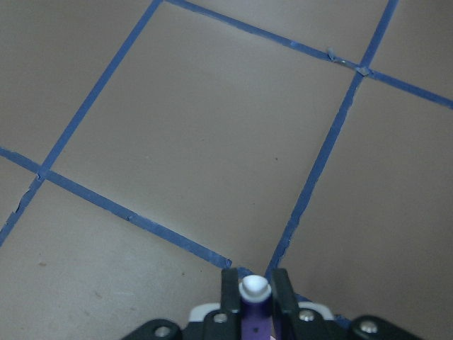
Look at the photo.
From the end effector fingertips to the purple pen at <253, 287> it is 0.026 metres.
